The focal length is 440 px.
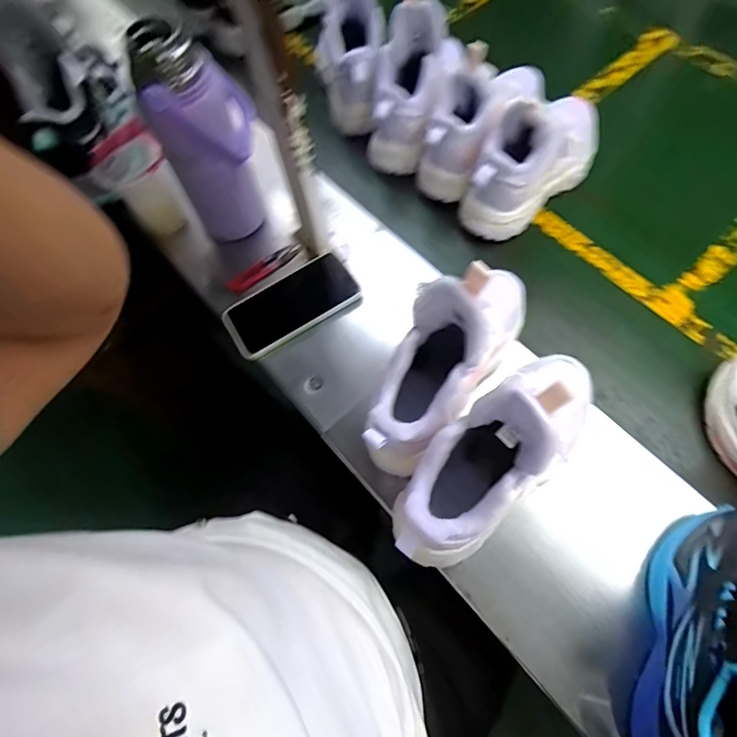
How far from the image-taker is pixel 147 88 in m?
0.408

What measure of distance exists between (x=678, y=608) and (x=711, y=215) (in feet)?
2.064

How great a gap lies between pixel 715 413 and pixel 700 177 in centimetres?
45.1

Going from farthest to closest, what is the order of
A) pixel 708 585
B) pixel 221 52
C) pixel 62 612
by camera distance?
pixel 221 52, pixel 708 585, pixel 62 612

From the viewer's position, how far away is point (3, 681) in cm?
13.9

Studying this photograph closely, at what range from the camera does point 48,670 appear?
147mm

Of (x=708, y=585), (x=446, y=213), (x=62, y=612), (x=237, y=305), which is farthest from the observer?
(x=446, y=213)

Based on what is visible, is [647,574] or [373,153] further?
[373,153]

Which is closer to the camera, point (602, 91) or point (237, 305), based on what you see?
point (237, 305)

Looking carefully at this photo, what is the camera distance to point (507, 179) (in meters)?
0.513

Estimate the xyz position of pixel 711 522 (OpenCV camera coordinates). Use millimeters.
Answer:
(303, 136, 388)

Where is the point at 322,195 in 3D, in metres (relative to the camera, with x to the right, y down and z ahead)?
(-0.060, -0.228, 0.579)

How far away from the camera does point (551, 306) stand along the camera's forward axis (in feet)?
1.764

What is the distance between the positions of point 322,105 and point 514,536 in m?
0.700

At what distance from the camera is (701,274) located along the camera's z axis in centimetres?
55.5

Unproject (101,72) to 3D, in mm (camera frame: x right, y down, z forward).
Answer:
(-412, -457, 680)

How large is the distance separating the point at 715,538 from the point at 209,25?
103.8cm

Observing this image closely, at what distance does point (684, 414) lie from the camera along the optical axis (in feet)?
1.597

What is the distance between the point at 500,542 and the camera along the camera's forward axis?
43.0 cm

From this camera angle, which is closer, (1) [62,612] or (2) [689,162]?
(1) [62,612]

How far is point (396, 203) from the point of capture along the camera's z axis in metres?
0.679

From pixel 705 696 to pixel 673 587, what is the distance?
0.089 metres

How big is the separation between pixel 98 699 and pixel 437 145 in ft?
1.889
